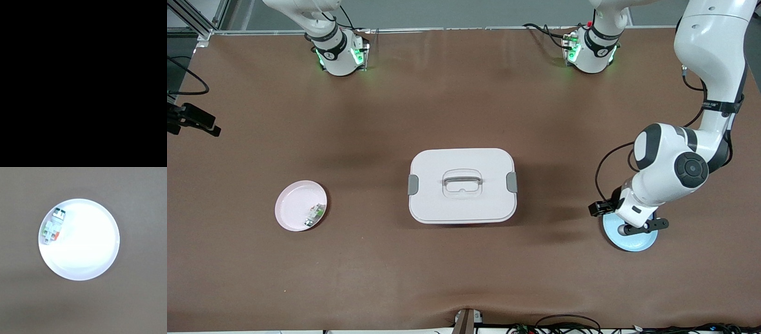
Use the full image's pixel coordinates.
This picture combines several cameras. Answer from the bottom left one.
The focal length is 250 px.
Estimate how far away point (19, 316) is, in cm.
60.5
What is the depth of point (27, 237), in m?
0.584
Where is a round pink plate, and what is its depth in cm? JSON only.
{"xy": [88, 249], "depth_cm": 58.5}
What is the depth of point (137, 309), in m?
0.600
